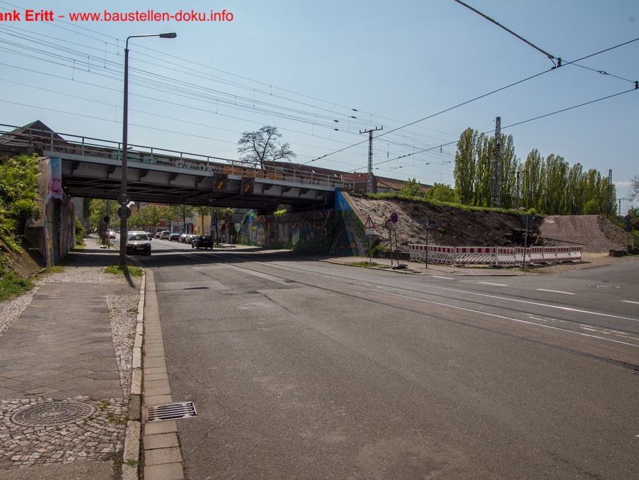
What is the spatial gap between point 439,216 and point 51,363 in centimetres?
3677

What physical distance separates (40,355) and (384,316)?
623 centimetres

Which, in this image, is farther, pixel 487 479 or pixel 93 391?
pixel 93 391

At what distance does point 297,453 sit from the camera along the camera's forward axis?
3425 millimetres

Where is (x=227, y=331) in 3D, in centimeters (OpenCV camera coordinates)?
(-167, 165, 772)

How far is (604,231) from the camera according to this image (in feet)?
148

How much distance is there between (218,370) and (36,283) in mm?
9421

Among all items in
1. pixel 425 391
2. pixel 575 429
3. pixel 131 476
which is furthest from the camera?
pixel 425 391

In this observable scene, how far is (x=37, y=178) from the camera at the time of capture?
19081 millimetres

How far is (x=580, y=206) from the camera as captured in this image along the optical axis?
2780 inches

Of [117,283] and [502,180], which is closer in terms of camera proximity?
[117,283]

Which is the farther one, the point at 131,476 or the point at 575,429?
the point at 575,429

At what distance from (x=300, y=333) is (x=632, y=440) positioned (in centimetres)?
485

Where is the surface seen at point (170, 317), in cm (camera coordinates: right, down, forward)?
(-319, 165, 910)

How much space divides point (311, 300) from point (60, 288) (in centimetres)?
692

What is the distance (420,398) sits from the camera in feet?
15.1

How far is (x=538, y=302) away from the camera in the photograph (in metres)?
11.9

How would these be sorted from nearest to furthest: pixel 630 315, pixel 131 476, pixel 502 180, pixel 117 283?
pixel 131 476 → pixel 630 315 → pixel 117 283 → pixel 502 180

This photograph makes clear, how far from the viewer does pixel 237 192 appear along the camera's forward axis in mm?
31916

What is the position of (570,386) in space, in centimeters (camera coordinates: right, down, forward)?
(292, 170, 504)

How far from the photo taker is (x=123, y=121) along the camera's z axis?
18538 mm

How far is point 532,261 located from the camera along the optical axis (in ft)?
86.9

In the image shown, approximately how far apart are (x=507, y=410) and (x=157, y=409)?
11.5 feet
